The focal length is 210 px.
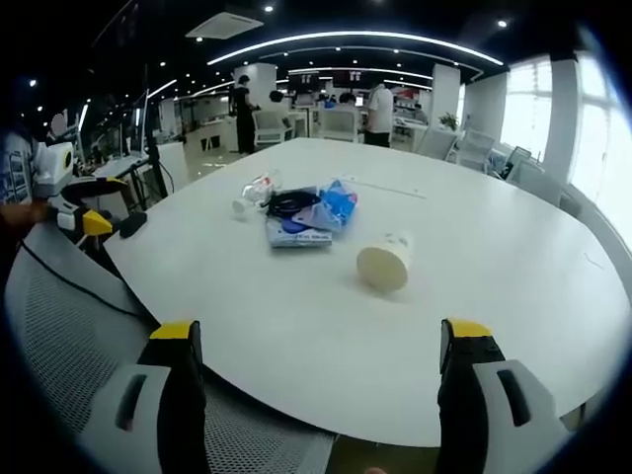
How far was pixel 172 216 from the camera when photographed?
44.3cm

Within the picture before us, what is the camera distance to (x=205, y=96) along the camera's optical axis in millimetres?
4631

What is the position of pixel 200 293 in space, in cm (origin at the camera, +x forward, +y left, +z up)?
(26.5, 17.5, -9.0)

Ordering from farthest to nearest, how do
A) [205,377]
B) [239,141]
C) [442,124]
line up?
[239,141] > [442,124] > [205,377]

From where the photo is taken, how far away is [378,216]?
446mm

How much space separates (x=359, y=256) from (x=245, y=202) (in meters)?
0.309

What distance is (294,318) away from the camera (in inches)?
9.59

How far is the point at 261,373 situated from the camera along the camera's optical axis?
18.0cm

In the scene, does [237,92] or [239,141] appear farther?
[239,141]

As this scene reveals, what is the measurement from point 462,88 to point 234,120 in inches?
241.70

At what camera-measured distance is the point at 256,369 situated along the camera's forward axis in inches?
7.24

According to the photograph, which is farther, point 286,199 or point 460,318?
point 286,199

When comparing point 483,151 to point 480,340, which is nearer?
point 480,340

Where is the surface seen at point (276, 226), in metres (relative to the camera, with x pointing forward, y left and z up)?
(0.395, 0.083, 0.013)

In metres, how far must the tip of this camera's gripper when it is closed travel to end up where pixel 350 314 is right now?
0.133

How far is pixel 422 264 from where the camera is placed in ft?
1.056

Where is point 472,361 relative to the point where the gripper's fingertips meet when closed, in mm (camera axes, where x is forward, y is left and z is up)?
(-72, -51, 3)

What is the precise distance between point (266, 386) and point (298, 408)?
1.63 inches

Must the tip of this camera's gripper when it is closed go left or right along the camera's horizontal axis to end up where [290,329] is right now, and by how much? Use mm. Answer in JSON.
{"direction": "left", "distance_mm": 46}

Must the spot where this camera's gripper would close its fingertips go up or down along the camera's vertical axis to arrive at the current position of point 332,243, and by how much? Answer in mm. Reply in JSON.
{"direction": "up", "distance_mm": 37}

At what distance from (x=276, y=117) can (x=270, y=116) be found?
10.8cm

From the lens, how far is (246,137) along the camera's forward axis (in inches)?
136.54

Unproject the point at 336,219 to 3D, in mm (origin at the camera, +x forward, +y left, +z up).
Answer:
(369, -30, 24)

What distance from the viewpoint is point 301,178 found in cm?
62.4

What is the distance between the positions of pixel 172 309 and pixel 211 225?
0.719 feet

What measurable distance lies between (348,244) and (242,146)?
3.952 metres

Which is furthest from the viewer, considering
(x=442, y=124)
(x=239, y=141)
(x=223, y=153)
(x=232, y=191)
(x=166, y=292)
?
(x=223, y=153)
